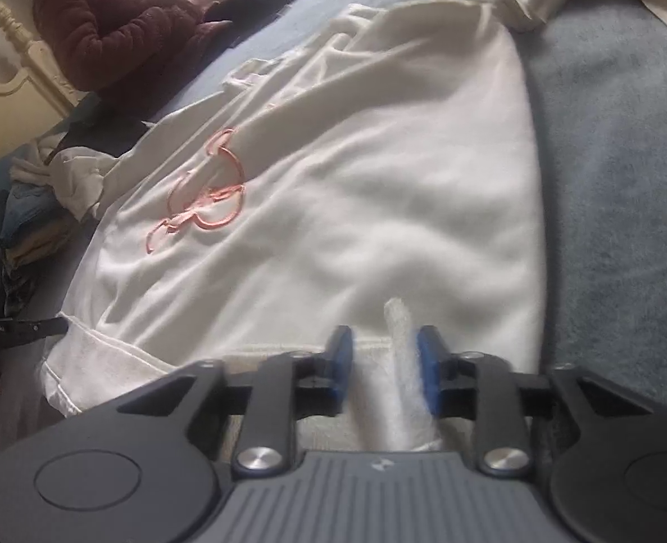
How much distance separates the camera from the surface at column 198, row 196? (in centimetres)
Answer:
Estimated at 34.6 centimetres.
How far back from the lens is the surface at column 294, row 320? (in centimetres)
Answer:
The surface at column 294, row 320 sits about 18.6 centimetres away.
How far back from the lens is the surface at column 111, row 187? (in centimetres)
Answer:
Approximately 53.4 centimetres.
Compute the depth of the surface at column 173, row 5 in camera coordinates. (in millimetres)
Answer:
About 904 millimetres from the camera.
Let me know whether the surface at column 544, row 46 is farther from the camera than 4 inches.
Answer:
Yes.
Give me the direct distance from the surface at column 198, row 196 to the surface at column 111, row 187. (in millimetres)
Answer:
It's about 282 millimetres.
